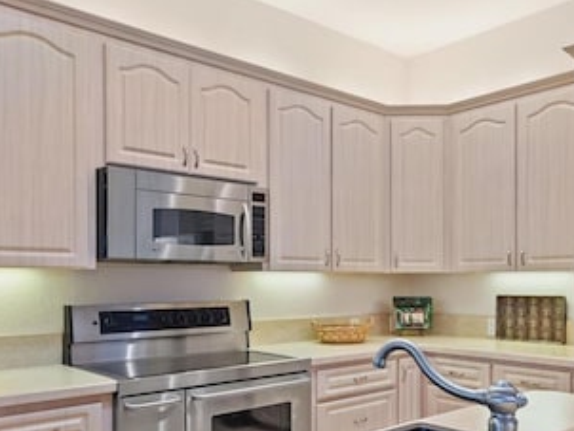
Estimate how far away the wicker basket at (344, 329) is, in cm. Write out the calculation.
Endpoints: (313, 331), (370, 329)
Real size: about 34.3 cm
Size in pixels = sqrt((370 - 313)^2 + (331 - 329)^2) = 57 px
Focal length: about 600 px
Distance from the camera = focal length * real size / size in pixels = 600 * 34.3 / 57 = 361.1 cm
